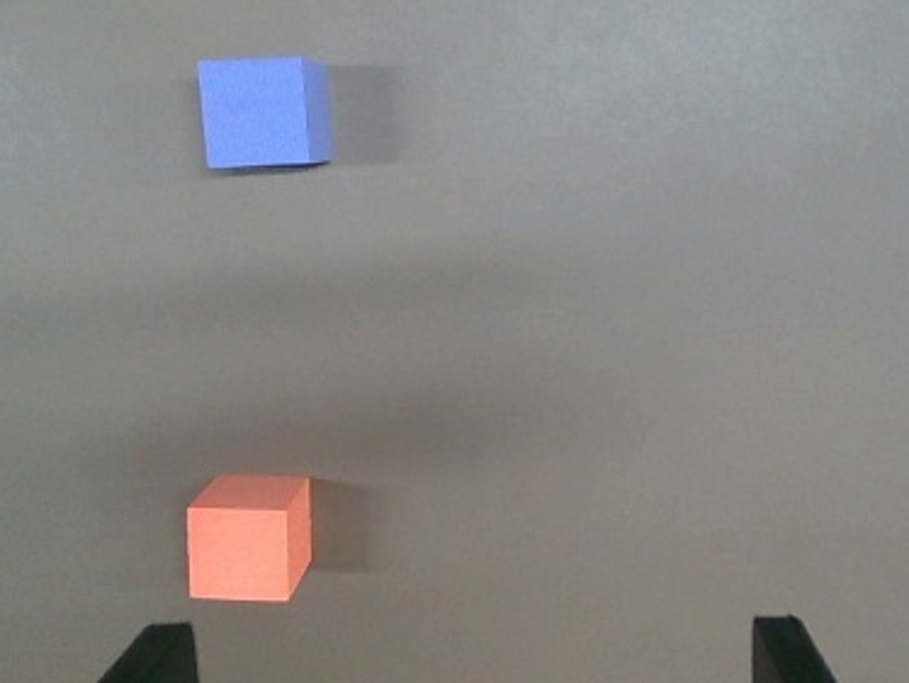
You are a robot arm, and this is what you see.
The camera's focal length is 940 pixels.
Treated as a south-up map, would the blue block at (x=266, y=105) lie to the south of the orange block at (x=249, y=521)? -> Yes.
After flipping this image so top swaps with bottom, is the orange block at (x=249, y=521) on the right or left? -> Left.
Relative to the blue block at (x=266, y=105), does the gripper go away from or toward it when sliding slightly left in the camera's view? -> Toward.
